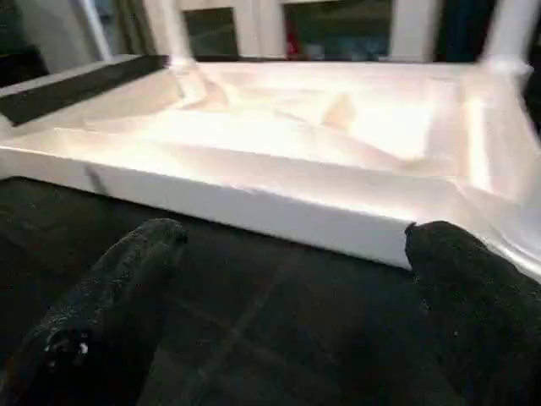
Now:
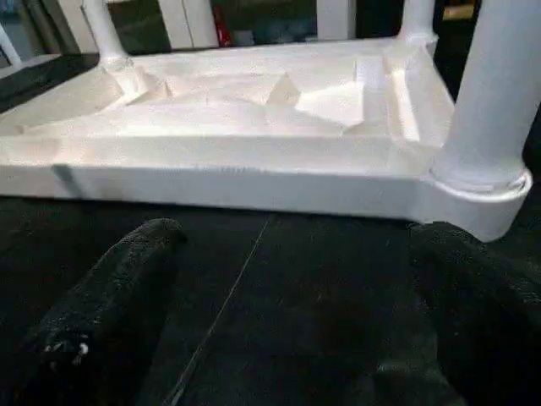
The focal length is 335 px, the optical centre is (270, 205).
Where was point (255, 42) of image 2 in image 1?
[325, 57]
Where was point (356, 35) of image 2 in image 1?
[433, 59]
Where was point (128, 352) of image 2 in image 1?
on the gripper
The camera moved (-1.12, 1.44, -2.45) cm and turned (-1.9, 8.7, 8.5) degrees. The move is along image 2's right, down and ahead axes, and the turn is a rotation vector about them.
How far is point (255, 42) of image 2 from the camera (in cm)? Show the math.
In image 1: (325, 57)
Lens distortion: small
Without the rotation = (325, 57) rotated by (1.9, -8.7, -8.5) degrees = (251, 42)
Parallax in x = 251 - 255 = -4 px, too small to triangulate
Depth ~ 90.2 cm
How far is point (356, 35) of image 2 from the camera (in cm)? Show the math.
In image 1: (433, 59)
Lens distortion: small
Without the rotation = (433, 59) rotated by (1.9, -8.7, -8.5) degrees = (354, 36)
Parallax in x = 354 - 356 = -2 px, too small to triangulate
Depth ~ 75.8 cm
